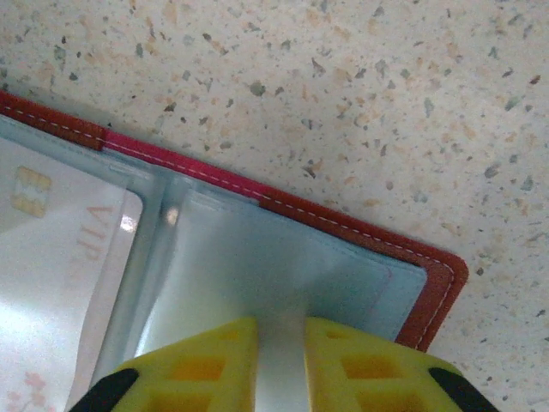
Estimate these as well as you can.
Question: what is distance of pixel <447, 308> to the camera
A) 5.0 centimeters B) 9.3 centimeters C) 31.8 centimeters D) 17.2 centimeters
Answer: B

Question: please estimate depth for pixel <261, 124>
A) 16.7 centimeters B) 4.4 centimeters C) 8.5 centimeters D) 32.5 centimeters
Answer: C

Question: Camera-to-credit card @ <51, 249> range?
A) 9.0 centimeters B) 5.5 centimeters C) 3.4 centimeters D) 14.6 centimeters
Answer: A

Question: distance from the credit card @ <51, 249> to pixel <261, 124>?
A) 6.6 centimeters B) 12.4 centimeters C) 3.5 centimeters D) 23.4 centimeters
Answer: A

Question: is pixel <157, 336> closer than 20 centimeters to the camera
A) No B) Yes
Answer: B

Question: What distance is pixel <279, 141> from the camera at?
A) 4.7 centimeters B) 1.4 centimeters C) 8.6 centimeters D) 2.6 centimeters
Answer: C

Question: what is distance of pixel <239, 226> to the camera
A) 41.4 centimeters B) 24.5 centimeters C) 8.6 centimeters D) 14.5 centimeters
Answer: C

